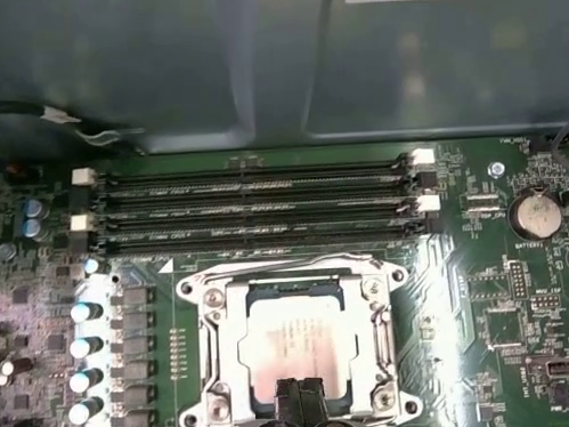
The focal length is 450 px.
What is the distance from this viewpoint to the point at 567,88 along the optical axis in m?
0.18

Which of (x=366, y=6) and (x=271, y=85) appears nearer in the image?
(x=366, y=6)

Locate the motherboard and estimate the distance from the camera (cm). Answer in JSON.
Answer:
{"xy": [479, 317], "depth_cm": 20.4}

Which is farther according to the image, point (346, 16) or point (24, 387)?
point (24, 387)

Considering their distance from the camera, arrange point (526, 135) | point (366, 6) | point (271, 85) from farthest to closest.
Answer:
1. point (526, 135)
2. point (271, 85)
3. point (366, 6)

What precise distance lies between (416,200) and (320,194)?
0.04 meters

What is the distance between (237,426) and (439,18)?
0.17 metres

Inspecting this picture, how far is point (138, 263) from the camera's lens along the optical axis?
20.4cm

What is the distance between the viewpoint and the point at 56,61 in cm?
13.8

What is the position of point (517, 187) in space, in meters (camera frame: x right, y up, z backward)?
(0.111, 0.012, -0.217)

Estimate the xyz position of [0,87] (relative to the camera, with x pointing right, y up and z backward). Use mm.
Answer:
(-96, 43, -149)

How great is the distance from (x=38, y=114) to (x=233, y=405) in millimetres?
139

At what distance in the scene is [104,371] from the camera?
195mm

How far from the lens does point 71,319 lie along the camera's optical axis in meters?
0.20

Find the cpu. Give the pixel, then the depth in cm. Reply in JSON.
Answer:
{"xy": [293, 341], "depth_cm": 19.2}

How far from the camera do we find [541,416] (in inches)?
7.75

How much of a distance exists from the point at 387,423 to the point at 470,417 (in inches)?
1.47

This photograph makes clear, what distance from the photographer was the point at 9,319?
0.20 meters

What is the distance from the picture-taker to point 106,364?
19.5 centimetres
